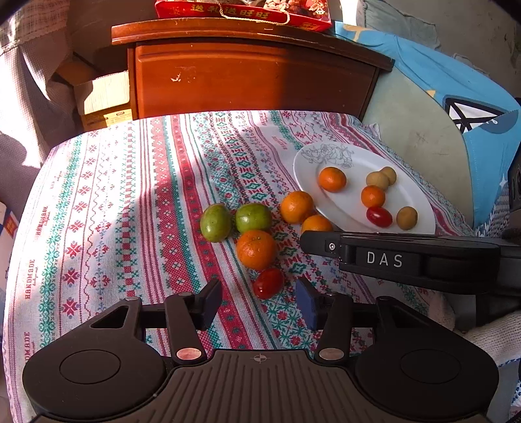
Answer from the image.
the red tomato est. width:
0.026 meters
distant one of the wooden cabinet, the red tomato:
the wooden cabinet
